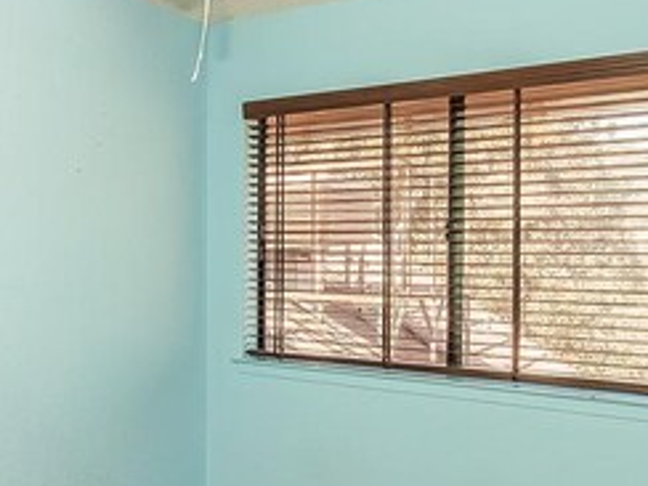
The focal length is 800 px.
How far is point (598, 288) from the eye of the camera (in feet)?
10.1

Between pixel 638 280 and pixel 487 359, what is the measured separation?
587 millimetres

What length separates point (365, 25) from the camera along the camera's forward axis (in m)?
3.45

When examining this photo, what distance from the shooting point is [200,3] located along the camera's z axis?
345 centimetres

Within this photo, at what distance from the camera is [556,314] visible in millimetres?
3153

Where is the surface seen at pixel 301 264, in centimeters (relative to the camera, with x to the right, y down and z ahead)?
(-12, 9, 362)

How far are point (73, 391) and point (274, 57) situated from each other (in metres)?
1.73

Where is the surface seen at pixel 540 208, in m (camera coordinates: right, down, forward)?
(0.75, -0.12, 3.15)

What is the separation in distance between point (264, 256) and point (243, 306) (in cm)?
25

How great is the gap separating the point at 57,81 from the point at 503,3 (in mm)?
1678

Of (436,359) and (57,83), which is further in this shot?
(436,359)

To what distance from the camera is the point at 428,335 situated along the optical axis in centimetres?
335

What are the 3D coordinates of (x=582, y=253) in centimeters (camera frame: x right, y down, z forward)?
(87, 4, 310)

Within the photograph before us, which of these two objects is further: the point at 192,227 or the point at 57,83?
the point at 192,227

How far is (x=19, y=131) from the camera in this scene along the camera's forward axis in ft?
8.70

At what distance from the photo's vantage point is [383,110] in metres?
3.43

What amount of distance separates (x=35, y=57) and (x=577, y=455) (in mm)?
2379

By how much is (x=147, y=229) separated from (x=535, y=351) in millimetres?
1570

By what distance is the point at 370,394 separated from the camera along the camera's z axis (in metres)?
3.41

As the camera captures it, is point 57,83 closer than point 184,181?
Yes

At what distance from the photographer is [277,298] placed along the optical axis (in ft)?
12.0
